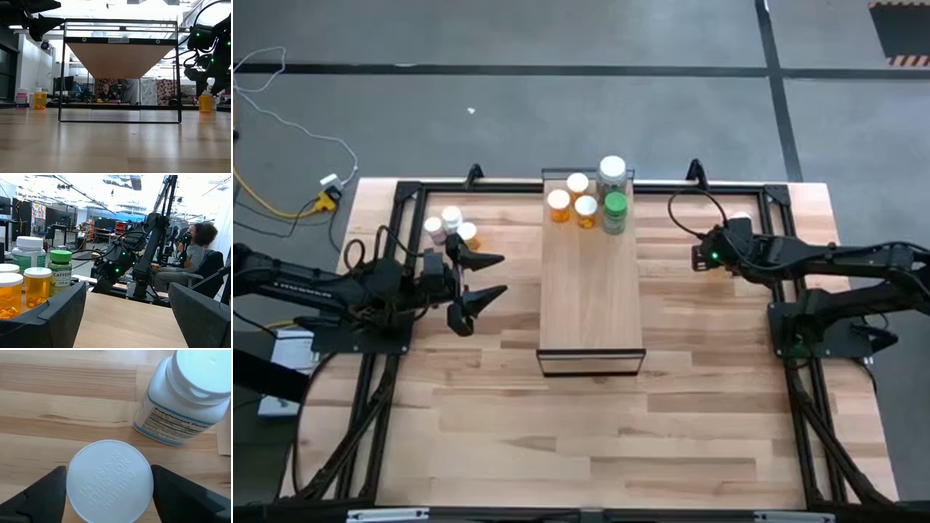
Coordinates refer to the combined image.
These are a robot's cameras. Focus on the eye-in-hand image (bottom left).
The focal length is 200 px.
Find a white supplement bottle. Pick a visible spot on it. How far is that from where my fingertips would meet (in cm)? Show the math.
Where the fingertips would meet: at (112, 473), depth ≈ 10.9 cm
White supplement bottle: at (195, 387), depth ≈ 9.9 cm
Forward = object depth - fingertip depth = 9.9 - 10.9 = -1.0 cm
Right of the fingertips ≈ 4.1 cm
Down from the fingertips ≈ -4.4 cm
Straight-line distance = √(forward² + right² + down²) = √((-1.0)² + 4.1² + (-4.4)²) = 6.1 cm
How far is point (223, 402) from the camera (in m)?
0.108
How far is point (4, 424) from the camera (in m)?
0.180
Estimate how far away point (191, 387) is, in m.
0.101
